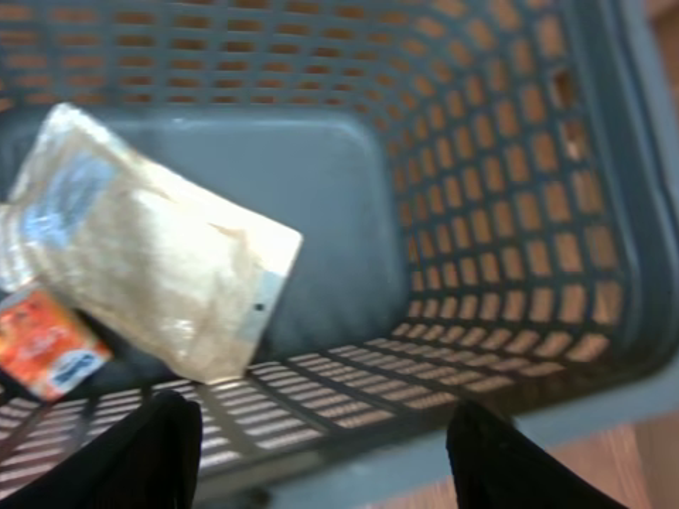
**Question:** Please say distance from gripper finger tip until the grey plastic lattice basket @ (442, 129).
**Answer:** approx 34.1 centimetres

